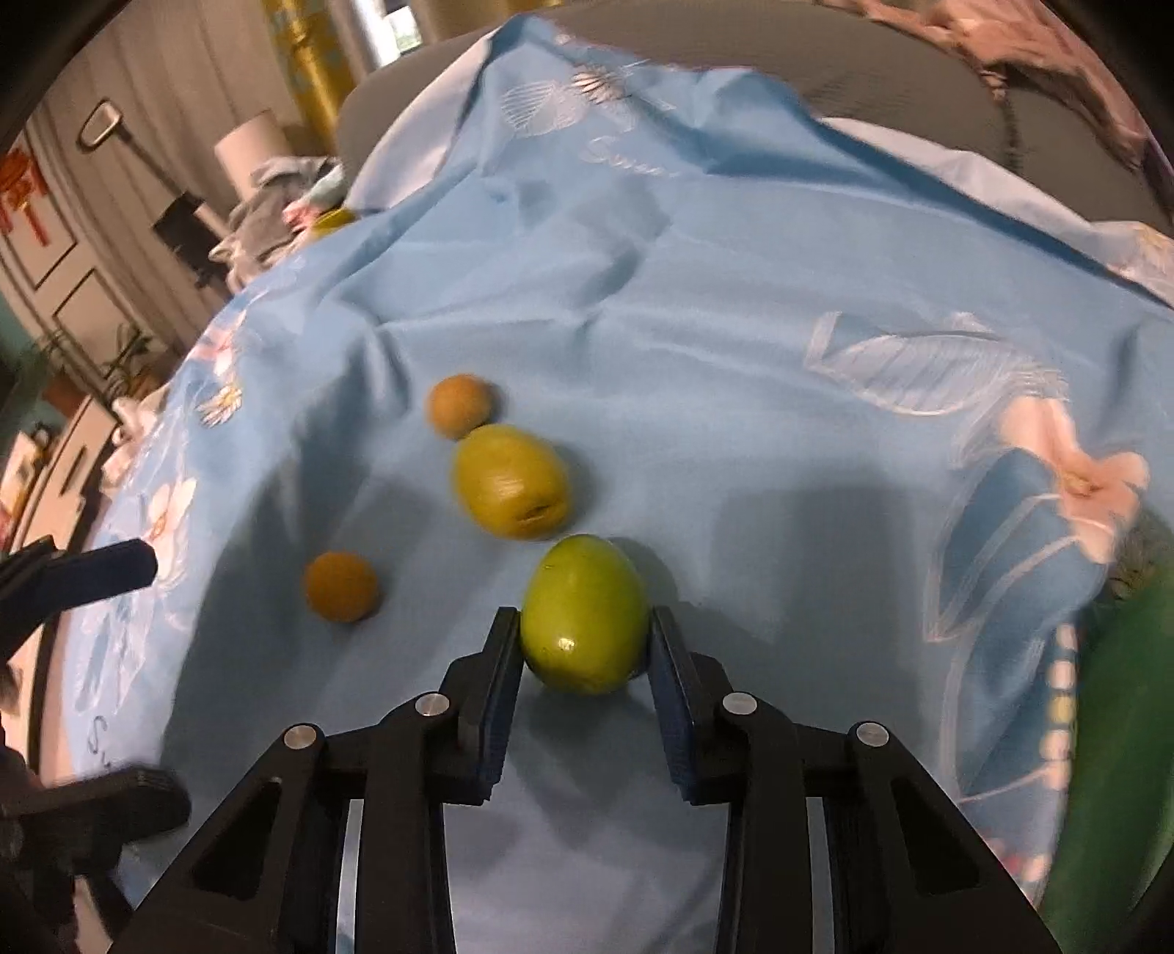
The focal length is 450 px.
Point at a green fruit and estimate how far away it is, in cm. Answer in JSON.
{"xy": [585, 610], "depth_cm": 10.2}
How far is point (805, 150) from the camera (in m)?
0.252
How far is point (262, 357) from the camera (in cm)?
22.5
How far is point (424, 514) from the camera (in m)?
0.165
